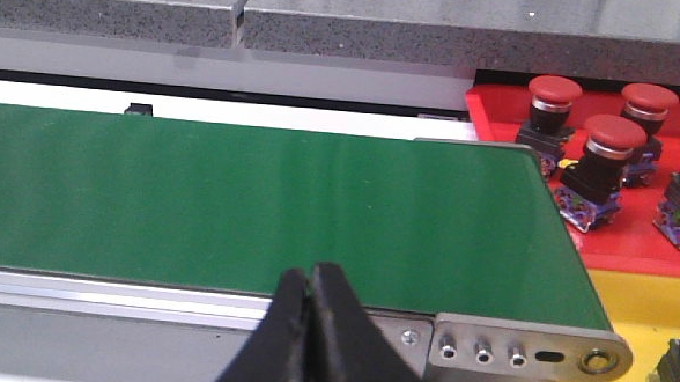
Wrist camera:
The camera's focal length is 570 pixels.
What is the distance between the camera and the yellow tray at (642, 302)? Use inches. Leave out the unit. 13.1
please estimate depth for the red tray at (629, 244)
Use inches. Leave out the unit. 15.5
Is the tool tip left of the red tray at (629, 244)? Yes.
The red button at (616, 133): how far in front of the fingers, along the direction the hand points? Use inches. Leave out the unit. 10.1
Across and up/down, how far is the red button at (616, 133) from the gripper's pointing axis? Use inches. right 7.7, down 1.8
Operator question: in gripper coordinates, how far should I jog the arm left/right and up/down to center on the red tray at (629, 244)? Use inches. right 8.5, down 4.9
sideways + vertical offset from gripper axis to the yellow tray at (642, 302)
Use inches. right 7.5, down 4.9
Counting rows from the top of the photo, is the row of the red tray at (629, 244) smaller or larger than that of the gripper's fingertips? Smaller.
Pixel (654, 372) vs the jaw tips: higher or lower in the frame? Lower.
